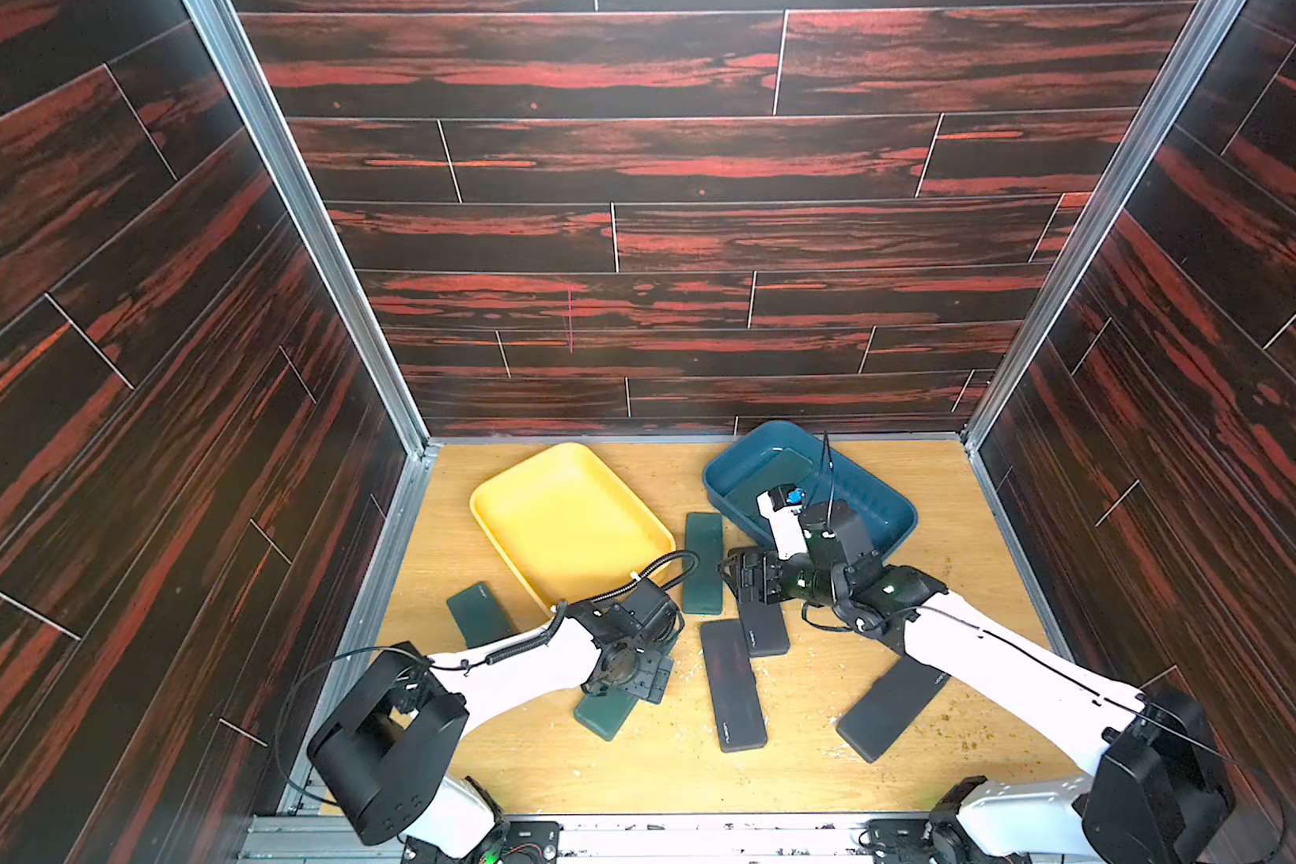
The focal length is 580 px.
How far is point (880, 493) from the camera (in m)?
1.059
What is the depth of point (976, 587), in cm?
100.9
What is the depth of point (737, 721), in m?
0.845
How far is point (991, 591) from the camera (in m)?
0.997
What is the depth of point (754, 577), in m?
0.730
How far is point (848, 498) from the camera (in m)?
1.119
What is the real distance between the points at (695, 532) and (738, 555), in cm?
33.5
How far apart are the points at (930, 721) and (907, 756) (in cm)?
6.5
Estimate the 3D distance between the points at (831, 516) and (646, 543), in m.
0.490
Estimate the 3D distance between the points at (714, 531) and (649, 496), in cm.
16.2
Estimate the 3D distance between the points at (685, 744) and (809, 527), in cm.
41.3
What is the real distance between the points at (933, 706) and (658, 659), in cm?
41.9
